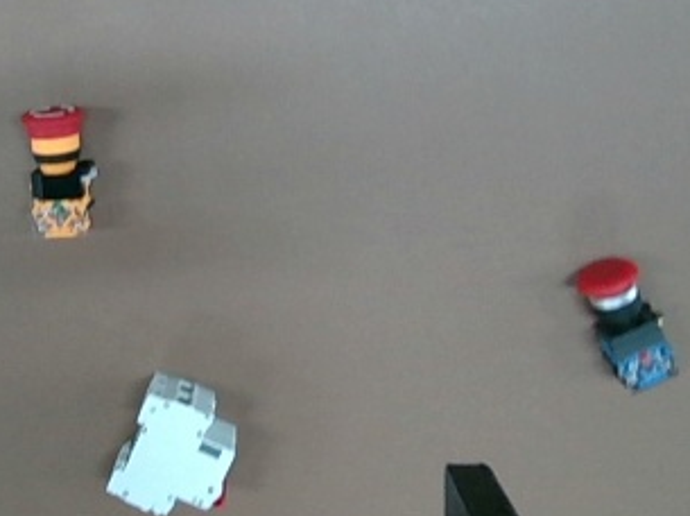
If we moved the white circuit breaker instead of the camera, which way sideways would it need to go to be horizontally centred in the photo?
right

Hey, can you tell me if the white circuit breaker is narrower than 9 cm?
yes

